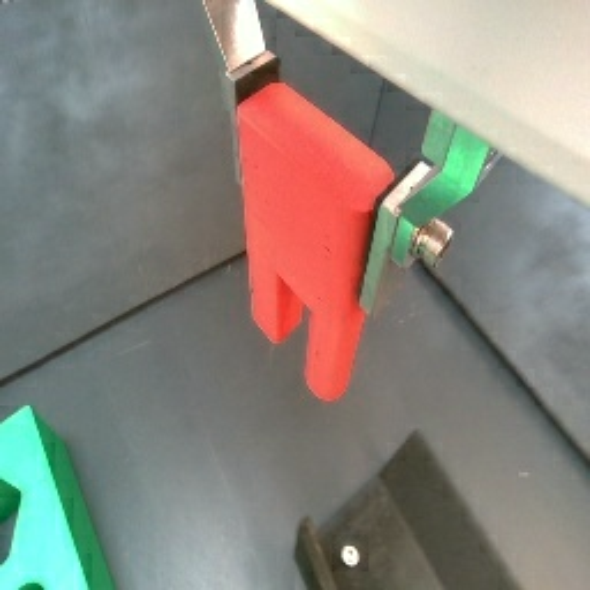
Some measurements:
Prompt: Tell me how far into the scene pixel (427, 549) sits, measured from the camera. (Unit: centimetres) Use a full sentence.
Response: The camera is separated from pixel (427, 549) by 24.7 centimetres.

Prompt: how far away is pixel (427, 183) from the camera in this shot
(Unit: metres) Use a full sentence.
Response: The estimated depth of pixel (427, 183) from the camera is 0.103 metres.

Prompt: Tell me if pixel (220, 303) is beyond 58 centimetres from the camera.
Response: No.

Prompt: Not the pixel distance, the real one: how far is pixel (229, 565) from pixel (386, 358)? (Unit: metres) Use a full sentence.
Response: In the real scene, pixel (229, 565) and pixel (386, 358) are separated by 0.181 metres, point to point.

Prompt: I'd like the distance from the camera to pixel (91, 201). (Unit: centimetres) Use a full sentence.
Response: Along the camera's viewing axis, pixel (91, 201) is 31.3 centimetres out.

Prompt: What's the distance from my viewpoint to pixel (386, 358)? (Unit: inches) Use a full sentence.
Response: The distance from the camera to pixel (386, 358) is 12.9 inches.

